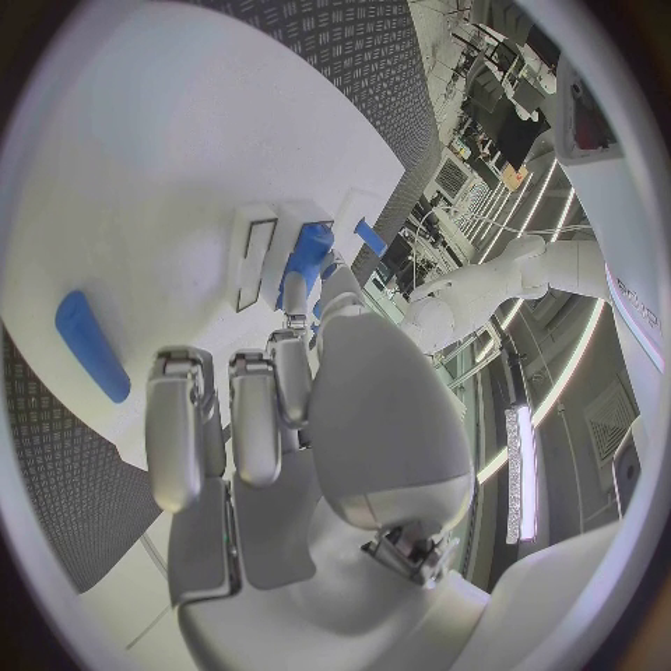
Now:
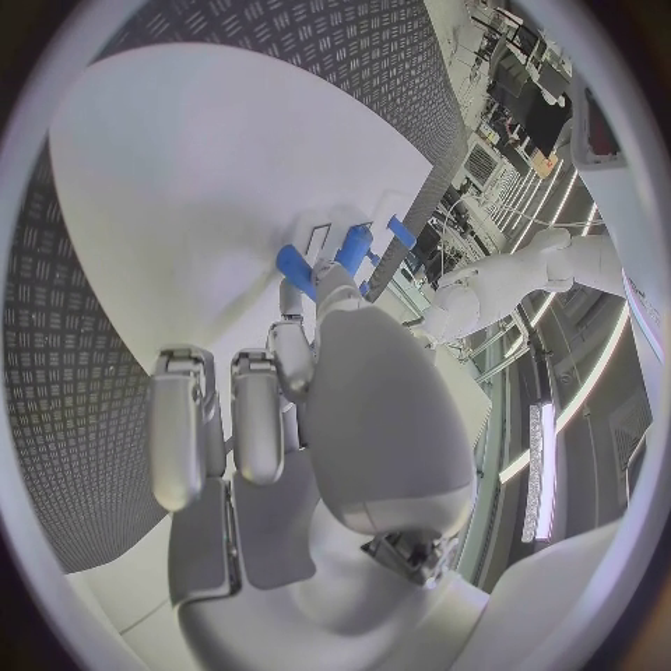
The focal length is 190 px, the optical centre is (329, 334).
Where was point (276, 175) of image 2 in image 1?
[201, 152]
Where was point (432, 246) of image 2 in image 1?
[403, 257]
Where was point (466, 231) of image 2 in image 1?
[437, 241]
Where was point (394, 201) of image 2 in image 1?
[363, 203]
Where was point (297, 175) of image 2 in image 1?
[231, 154]
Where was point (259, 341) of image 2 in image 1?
hidden
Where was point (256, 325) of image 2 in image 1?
[197, 343]
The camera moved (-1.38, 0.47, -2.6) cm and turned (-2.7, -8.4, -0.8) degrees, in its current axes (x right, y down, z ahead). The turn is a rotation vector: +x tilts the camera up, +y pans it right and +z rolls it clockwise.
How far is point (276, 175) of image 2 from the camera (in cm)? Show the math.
In image 1: (201, 152)
Lens distortion: too large to triangulate
Depth by eye ≈ 7.9 cm
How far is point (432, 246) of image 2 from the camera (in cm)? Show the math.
In image 1: (403, 257)
Lens distortion: too large to triangulate
Depth by eye ≈ 162.6 cm
